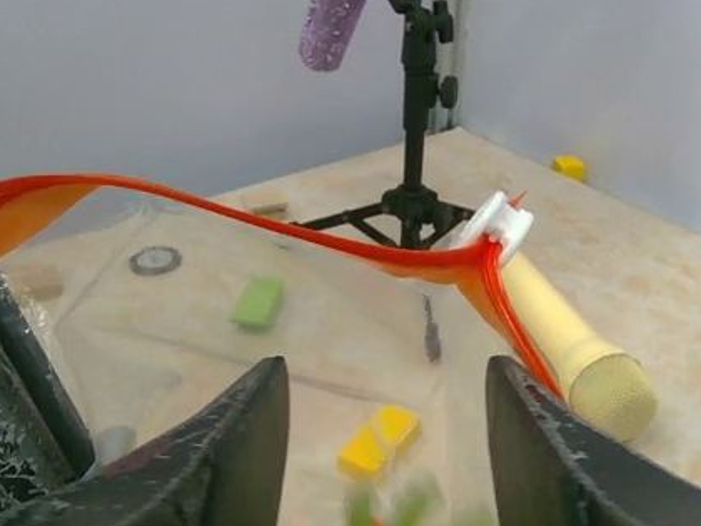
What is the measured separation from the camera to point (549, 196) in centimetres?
69.0

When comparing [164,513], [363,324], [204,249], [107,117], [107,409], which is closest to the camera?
[164,513]

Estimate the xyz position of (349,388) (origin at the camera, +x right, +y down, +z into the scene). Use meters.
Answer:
(0.000, 0.078, 0.454)

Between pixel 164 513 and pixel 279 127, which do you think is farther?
pixel 279 127

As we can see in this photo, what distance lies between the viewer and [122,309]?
525 millimetres

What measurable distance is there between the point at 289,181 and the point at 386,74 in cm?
20.1

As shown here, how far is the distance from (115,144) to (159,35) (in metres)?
0.10

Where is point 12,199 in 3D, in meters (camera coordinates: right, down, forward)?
(-0.051, -0.010, 0.114)

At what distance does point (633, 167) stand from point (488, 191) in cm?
14.9

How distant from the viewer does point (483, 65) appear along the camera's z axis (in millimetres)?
826

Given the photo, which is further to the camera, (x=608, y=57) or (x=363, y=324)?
(x=608, y=57)

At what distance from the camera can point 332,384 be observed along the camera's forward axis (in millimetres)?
456

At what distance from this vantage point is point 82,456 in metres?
0.11

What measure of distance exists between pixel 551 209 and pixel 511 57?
21.4cm

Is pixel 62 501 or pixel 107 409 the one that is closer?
pixel 62 501

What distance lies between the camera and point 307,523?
366mm

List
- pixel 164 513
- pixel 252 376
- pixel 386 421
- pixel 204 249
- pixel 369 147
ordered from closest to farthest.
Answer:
1. pixel 164 513
2. pixel 252 376
3. pixel 386 421
4. pixel 204 249
5. pixel 369 147

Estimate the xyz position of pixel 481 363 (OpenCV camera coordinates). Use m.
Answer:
(0.088, 0.066, 0.473)

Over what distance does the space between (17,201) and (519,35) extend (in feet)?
2.39

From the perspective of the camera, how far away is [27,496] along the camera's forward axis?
0.10 m

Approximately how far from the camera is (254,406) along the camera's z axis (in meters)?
0.11

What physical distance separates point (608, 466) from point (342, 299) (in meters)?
0.45

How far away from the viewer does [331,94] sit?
2.585 feet
